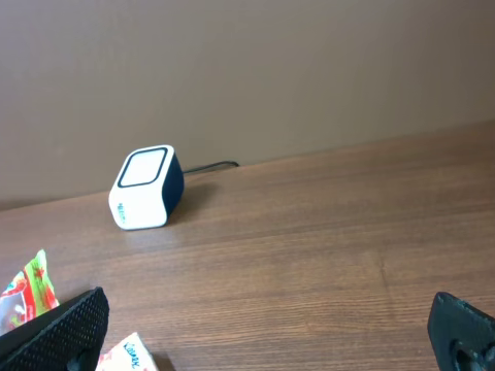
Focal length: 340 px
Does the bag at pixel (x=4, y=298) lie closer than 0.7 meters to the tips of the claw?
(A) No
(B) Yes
B
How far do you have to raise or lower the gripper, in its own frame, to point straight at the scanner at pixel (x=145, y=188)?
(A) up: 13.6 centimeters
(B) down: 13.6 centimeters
B
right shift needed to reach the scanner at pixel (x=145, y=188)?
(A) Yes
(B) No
B
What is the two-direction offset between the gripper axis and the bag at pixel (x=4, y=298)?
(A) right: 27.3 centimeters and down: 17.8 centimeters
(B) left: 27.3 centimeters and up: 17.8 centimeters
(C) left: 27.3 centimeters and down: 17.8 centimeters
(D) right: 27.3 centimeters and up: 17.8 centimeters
C
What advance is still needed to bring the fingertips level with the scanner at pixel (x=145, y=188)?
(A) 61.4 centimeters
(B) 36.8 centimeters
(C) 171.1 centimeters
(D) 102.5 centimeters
B
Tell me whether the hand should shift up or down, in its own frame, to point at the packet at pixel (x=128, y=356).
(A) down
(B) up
A
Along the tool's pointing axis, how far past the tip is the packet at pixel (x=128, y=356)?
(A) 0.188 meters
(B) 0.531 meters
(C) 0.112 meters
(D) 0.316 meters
C
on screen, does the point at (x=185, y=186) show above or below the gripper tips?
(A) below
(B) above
B
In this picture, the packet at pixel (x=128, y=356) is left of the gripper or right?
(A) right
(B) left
B
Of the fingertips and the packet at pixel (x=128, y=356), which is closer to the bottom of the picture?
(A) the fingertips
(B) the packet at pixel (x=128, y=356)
B
